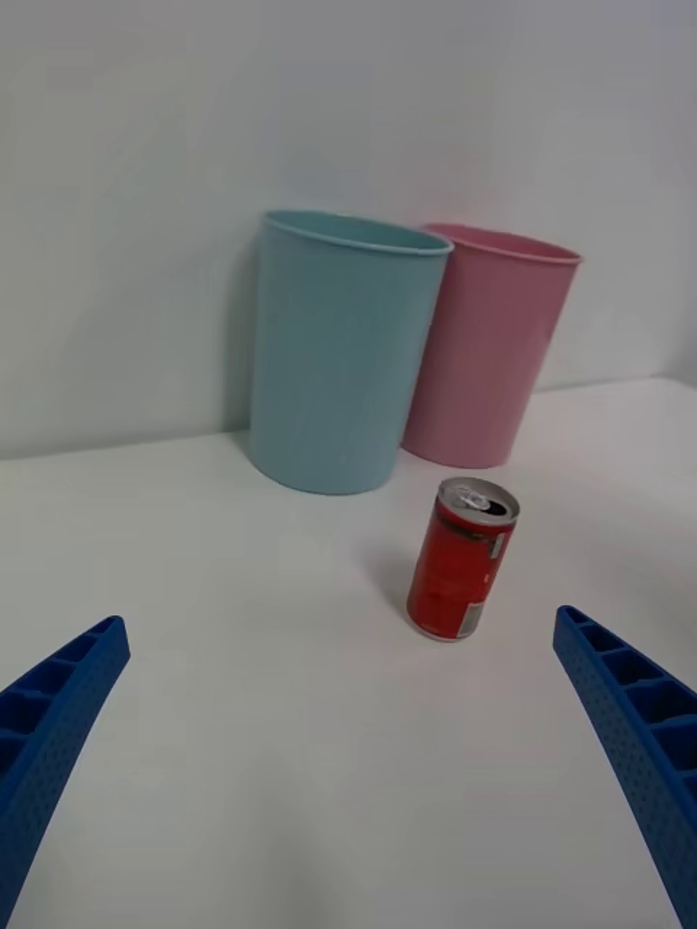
Q: How wide does the hand have to open to take the can?
A: Something like 0.048 m.
Q: What's the physical length of the can?
A: close to 0.112 m
